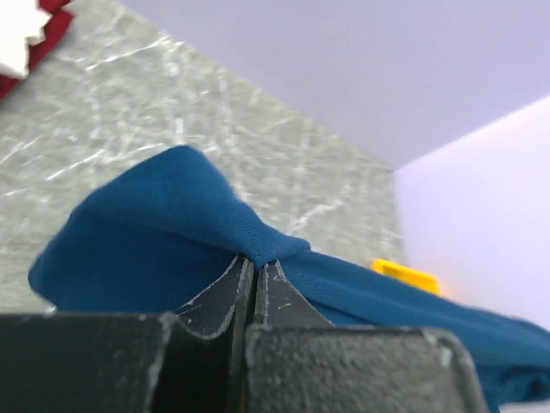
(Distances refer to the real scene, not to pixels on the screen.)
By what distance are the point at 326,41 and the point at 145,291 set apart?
2.026ft

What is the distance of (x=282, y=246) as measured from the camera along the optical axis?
137 millimetres

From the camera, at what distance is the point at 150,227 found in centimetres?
15.0

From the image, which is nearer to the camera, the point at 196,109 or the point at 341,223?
the point at 196,109

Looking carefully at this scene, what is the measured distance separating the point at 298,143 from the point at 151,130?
1.103 feet

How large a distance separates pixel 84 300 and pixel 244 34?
58.2 centimetres

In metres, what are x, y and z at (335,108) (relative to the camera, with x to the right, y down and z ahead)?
(0.136, -0.222, 0.816)

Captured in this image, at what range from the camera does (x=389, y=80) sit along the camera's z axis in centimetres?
74.7

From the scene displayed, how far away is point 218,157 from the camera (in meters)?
0.602

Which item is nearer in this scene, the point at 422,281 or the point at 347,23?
the point at 347,23

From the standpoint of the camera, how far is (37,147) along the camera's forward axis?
0.414 m

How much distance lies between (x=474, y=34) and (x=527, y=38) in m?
0.104

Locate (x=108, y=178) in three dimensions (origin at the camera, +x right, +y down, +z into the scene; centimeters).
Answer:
(-21.4, -3.5, 45.9)

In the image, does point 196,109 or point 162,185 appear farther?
point 196,109

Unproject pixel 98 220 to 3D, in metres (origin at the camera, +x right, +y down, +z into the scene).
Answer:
(-0.079, 0.006, 0.160)

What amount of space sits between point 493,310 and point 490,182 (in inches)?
11.48

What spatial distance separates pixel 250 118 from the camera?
0.695 metres

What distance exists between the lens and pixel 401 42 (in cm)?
66.6

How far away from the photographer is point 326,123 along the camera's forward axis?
863 mm

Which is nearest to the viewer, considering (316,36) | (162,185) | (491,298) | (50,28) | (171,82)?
(162,185)

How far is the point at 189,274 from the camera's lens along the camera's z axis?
0.516 ft

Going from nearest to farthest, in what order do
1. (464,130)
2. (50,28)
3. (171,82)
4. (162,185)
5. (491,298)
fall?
(162,185) → (50,28) → (171,82) → (491,298) → (464,130)

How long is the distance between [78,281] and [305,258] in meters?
0.114
